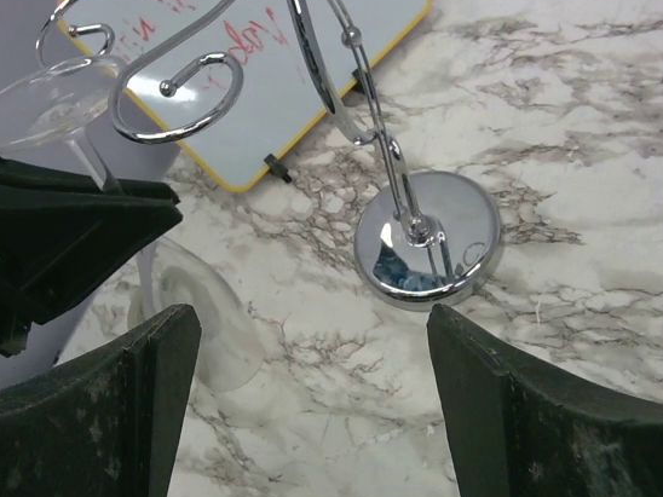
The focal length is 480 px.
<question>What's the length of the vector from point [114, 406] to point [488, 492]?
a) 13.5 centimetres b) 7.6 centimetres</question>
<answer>b)</answer>
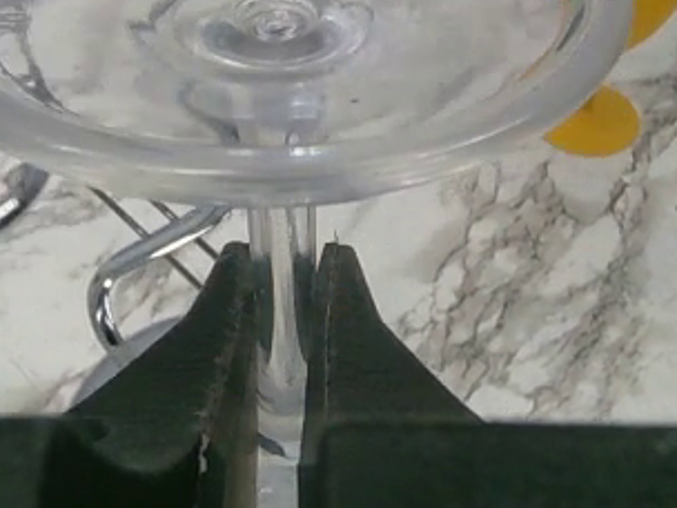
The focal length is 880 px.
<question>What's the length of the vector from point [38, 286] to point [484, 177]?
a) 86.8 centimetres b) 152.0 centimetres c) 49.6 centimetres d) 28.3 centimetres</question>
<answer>d)</answer>
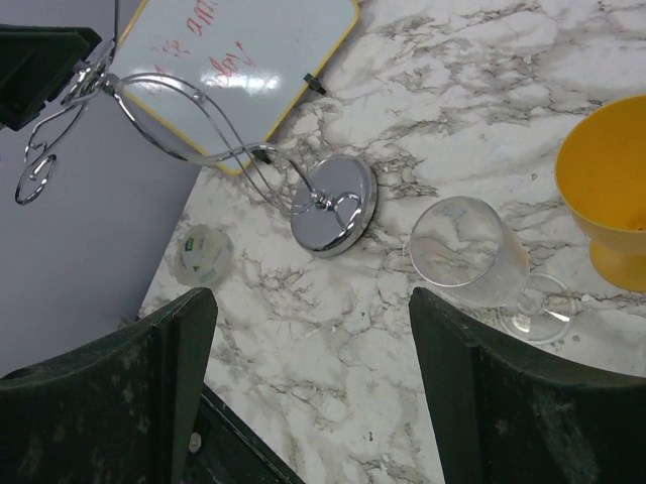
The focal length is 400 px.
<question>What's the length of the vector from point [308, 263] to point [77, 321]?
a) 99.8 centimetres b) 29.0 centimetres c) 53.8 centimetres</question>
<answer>c)</answer>
